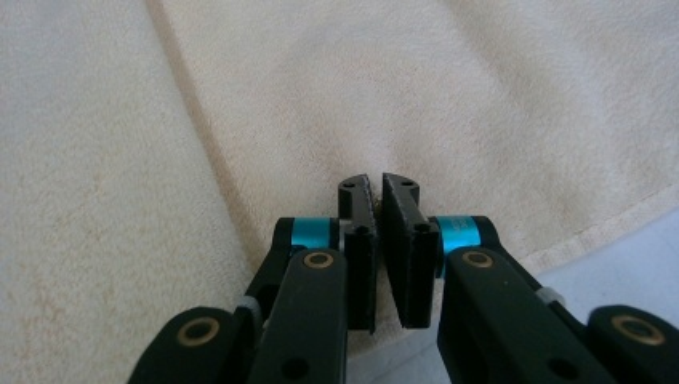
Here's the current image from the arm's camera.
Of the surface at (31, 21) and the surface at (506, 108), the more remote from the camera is the surface at (31, 21).
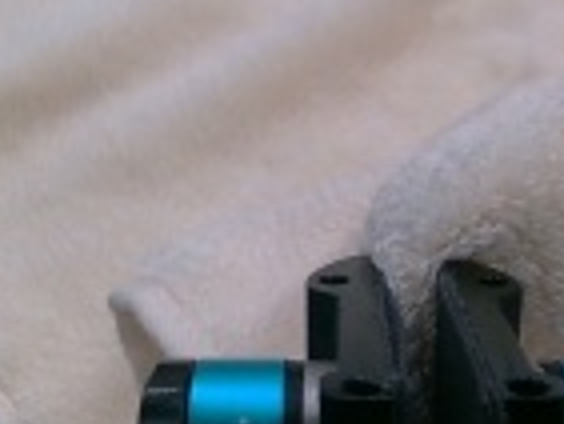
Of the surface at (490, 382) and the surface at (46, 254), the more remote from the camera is the surface at (46, 254).
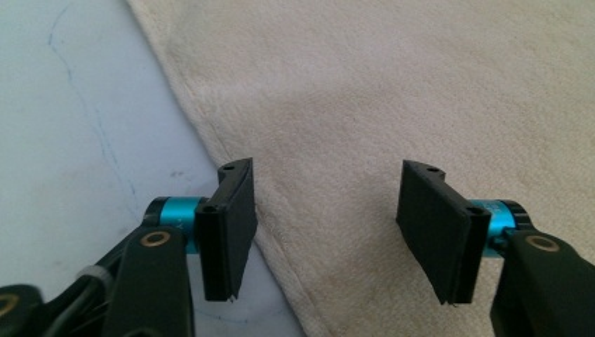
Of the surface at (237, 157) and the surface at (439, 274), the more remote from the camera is the surface at (237, 157).
